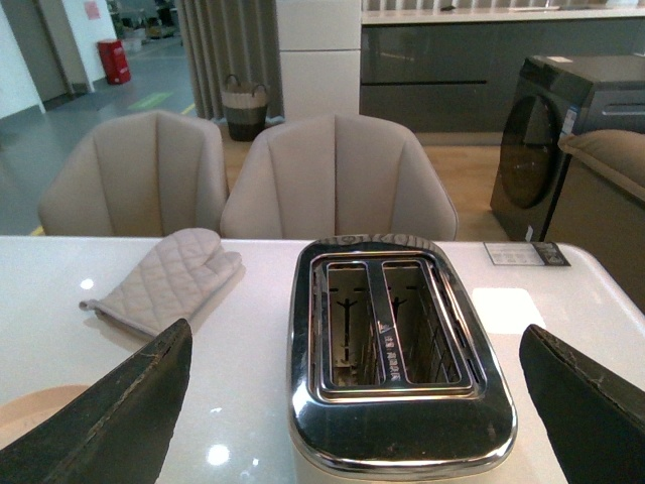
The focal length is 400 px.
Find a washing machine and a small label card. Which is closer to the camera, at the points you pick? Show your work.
Washing machine: at (583, 96), depth ~ 152.9 cm
Small label card: at (505, 252), depth ~ 74.2 cm
Comparison: 74.2 < 152.9
Closer to the camera: small label card
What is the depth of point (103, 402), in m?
0.070
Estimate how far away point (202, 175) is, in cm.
93.0
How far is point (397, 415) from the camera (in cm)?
25.6
